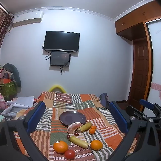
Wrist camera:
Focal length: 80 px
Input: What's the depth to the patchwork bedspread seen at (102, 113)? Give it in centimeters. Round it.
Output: approx. 60 centimeters
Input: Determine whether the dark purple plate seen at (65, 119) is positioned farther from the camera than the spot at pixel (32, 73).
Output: no
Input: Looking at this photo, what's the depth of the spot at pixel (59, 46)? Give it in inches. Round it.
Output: approx. 54 inches
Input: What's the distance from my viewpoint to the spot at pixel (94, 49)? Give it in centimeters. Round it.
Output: approx. 162 centimeters
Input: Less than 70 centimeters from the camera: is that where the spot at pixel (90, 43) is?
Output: no
